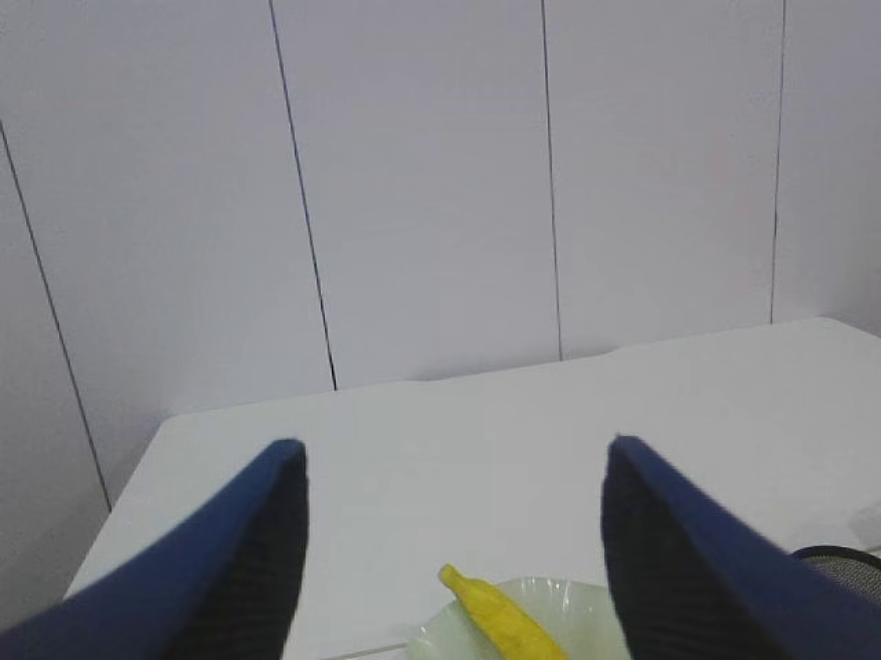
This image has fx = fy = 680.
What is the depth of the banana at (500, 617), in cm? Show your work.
Real size ≈ 3.5 cm
Opposite edges: (483, 635), (515, 603)
Size in the image = √((515 − 483)² + (635 − 603)²) = 45 px
Distance from the camera = focal length × real size ÷ size in the image = 680 × 3.5 ÷ 45 = 52.9 cm
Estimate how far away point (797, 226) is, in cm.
116.7
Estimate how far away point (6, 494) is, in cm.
111.1
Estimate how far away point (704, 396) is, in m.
0.978
